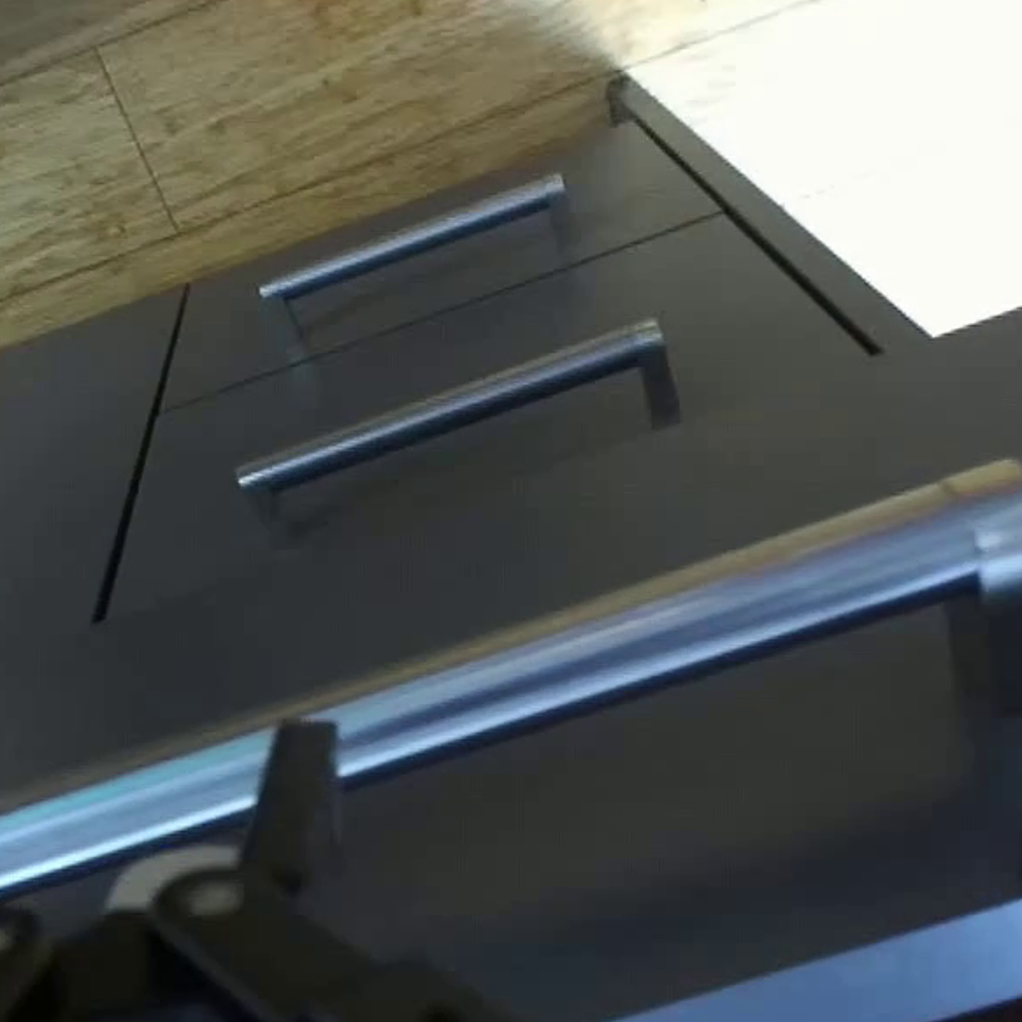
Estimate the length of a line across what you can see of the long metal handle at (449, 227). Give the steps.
True span ≈ 17.8 cm
Edges: (260, 297), (565, 185)
Span in pixels = √((565 - 260)² + (297 - 185)²) = 325 px
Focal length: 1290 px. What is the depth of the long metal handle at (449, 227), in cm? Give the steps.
Depth = focal length × true span / span in pixels = 1290 × 17.8 / 325 = 70.7 cm
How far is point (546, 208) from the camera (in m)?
0.710
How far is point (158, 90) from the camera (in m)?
0.933
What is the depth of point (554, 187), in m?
0.705
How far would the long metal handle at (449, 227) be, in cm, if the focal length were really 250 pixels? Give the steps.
Depth = focal length × true span / span in pixels = 250 × 17.8 / 325 = 13.7 cm
